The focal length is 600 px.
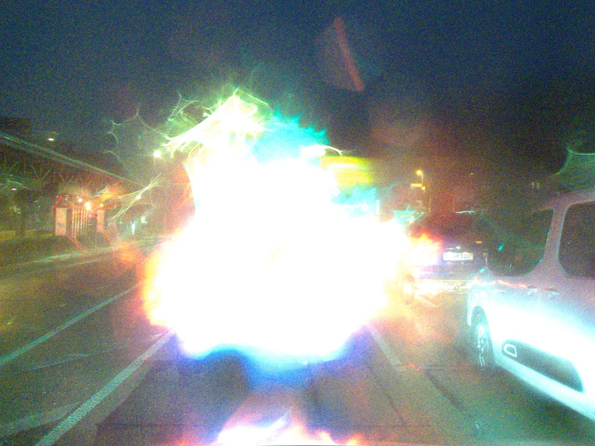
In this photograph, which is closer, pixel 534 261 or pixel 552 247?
pixel 552 247

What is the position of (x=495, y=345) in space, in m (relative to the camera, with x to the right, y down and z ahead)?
(1.96, 1.15, 5.91)

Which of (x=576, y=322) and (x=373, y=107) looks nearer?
(x=576, y=322)

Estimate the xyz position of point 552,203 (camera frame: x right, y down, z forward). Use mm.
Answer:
(2084, -154, 4873)

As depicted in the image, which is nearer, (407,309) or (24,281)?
(407,309)

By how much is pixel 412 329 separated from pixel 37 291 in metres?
8.39

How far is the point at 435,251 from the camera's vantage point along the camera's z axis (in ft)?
34.9

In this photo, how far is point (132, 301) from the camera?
36.7 feet

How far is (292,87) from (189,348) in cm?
243

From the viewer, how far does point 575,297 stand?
420cm

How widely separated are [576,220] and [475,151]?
3550cm

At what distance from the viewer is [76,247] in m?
29.2

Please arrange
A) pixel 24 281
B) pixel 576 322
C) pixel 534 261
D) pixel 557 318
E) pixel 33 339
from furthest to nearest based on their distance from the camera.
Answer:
pixel 24 281 > pixel 33 339 > pixel 534 261 > pixel 557 318 > pixel 576 322

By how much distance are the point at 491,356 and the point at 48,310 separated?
7.46m

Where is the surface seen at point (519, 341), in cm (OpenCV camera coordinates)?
(192, 97, 518)

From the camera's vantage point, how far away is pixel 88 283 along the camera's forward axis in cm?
1500

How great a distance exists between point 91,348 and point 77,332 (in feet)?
3.71

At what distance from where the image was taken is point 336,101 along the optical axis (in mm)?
49085

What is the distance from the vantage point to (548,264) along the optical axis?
469 cm

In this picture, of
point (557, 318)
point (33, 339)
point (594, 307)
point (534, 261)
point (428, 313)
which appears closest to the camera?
point (594, 307)

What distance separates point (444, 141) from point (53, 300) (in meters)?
40.6

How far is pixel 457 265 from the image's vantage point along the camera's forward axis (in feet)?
34.8

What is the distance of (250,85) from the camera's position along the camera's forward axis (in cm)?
529
